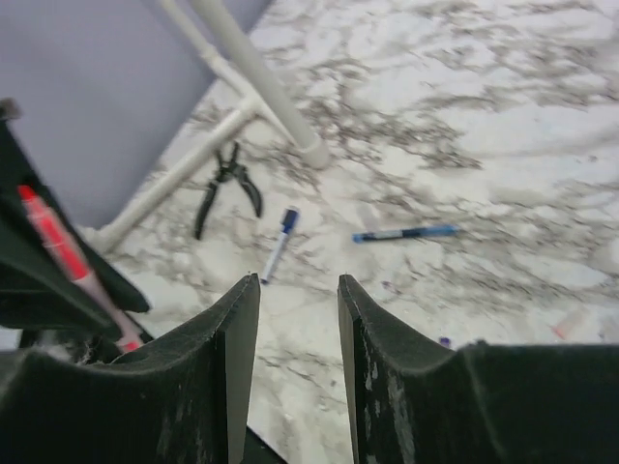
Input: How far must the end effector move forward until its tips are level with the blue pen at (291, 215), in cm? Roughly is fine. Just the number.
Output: 26
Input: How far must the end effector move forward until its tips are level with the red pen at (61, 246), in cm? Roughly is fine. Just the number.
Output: 2
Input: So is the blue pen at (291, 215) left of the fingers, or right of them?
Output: left
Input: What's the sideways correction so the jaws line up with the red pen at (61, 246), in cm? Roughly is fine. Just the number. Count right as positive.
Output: -10
